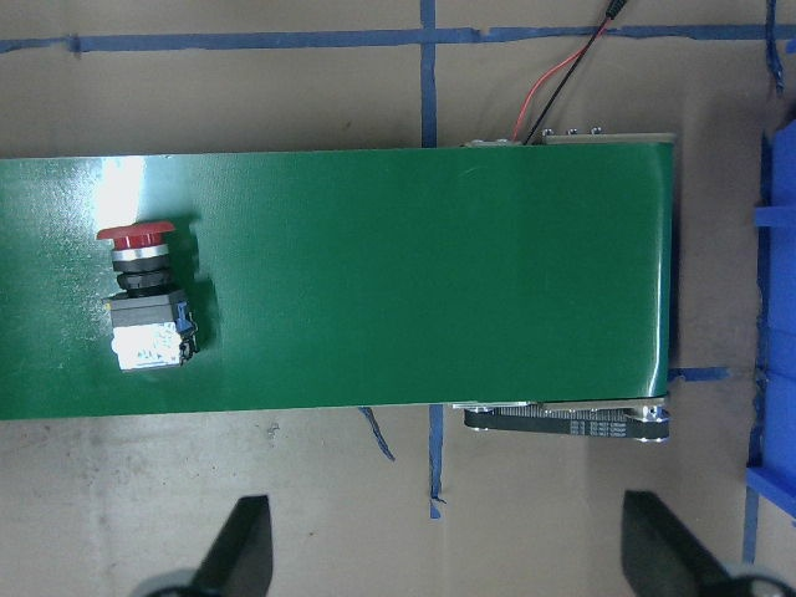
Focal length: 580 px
Query: How far away along the pointing direction is the red-capped button located at (139, 235) from the gripper fingertips? Round it. Spell it out.
Result: Six inches
Query: What's the image-vertical offset of the red-capped button located at (139, 235) from the gripper's line in the wrist camera? Round it. Spell it out.
Result: Three inches up
Query: lateral delta fingertips to the red-capped button located at (139, 235)
Round it. Spell it out.
Result: Six inches left
